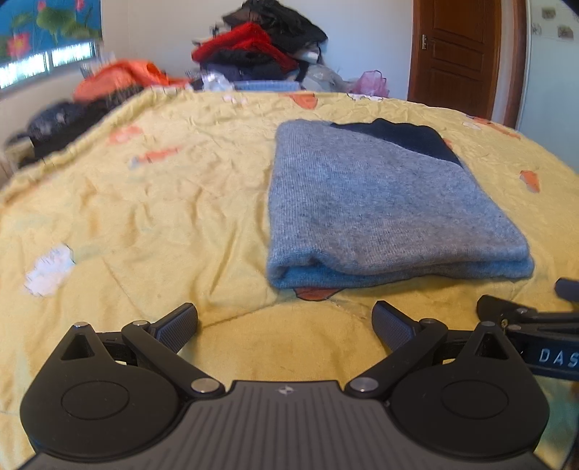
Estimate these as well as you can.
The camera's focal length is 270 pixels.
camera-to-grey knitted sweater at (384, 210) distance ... 7.5 inches
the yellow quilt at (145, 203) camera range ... 9.5 inches
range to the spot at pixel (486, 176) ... 11.8 inches
